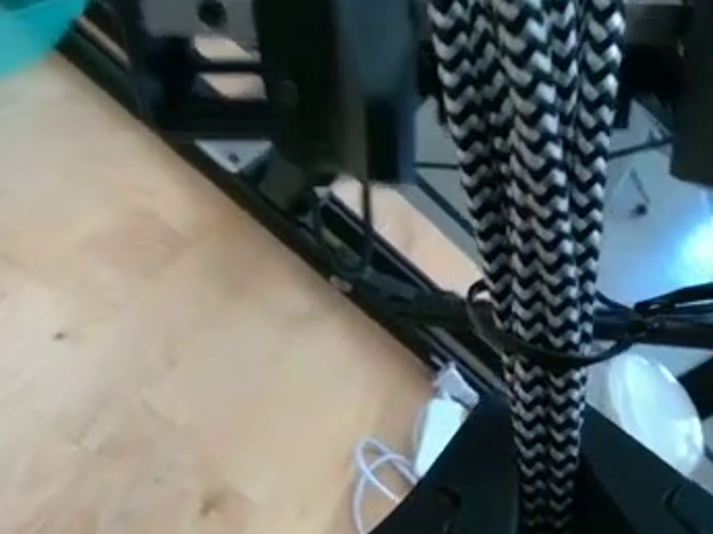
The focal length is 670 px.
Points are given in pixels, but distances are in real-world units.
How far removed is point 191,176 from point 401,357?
22.0cm

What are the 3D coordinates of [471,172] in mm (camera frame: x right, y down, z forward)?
(12, -10, 70)

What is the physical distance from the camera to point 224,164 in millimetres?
553

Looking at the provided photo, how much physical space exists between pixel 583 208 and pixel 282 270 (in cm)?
48.8

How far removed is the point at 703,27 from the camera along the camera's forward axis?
117mm

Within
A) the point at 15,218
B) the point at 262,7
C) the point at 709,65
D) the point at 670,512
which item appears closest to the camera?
the point at 670,512

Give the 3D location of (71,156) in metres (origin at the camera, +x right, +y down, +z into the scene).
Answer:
(-0.190, -0.074, 0.496)

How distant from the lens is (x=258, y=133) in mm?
154

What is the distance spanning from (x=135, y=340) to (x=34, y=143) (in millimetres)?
154

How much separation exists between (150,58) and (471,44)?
0.100m

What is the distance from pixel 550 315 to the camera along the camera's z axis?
0.073 m

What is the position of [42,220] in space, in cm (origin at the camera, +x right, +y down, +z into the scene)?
(-19.1, -2.8, 45.2)

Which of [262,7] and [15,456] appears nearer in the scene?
[262,7]

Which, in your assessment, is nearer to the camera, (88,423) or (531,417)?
(531,417)

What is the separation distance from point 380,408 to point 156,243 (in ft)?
0.662

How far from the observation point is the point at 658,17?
5.21 inches

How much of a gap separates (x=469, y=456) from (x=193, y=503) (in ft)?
1.153

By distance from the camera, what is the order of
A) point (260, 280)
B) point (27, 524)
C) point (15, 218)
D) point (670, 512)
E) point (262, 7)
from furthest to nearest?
point (260, 280) > point (15, 218) > point (27, 524) > point (262, 7) > point (670, 512)

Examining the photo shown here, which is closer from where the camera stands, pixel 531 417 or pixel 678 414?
pixel 531 417

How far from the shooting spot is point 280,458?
0.446 m

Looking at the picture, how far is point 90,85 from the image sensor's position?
54.4cm

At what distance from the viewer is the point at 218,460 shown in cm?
42.1

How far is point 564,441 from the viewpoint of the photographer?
0.079 meters
